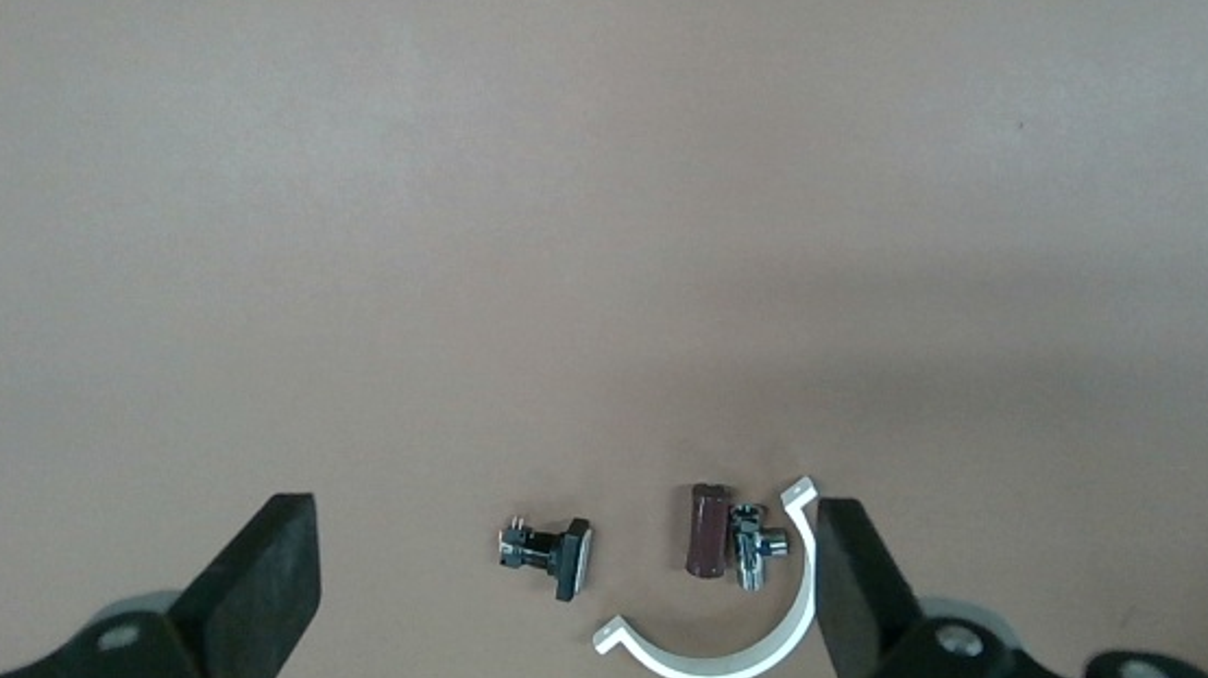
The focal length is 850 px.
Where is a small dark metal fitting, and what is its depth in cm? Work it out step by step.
Location: (709, 530)
Opposite edges: (706, 579), (714, 485)
Span in the image = √((714 - 706)² + (579 - 485)²) = 94 px
Real span ≈ 6.7 cm
Depth = focal length × real span / span in the image = 850 × 6.7 / 94 = 60.6 cm
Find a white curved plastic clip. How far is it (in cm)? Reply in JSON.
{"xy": [718, 670], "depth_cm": 62.3}
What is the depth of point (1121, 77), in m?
0.622
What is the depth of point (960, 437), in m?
0.632
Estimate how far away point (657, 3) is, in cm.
61.5
